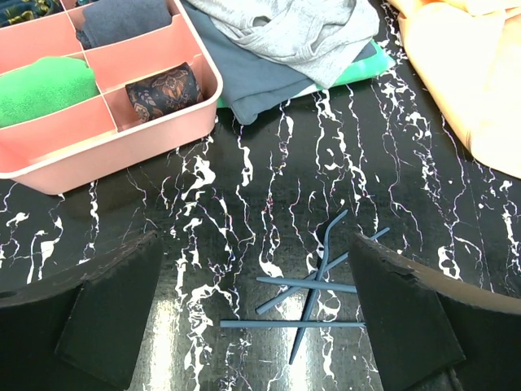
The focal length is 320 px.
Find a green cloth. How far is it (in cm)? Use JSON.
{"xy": [51, 85], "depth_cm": 30.8}
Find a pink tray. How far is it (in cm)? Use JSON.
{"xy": [62, 158], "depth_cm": 29.0}
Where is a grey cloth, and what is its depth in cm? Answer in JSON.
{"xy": [315, 37], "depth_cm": 39.2}
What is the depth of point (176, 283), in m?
0.344
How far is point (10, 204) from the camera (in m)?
0.349
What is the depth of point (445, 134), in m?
0.441
